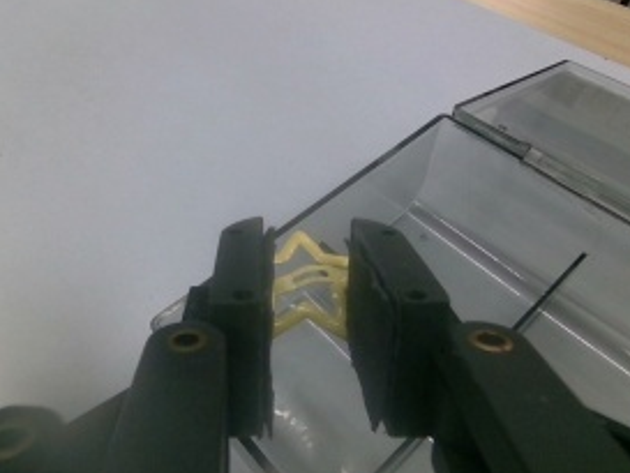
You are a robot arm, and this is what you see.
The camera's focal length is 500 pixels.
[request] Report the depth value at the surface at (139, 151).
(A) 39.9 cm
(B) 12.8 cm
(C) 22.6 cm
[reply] (C) 22.6 cm
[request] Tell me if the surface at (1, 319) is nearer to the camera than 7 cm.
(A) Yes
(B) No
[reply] (B) No
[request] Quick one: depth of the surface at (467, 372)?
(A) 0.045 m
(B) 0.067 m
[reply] (B) 0.067 m
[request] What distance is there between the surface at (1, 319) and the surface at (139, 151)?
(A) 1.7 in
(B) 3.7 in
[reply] (B) 3.7 in
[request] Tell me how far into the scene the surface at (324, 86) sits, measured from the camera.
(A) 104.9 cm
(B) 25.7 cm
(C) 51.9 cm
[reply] (B) 25.7 cm
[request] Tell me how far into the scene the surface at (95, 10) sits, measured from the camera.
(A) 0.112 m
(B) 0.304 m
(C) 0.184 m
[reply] (B) 0.304 m
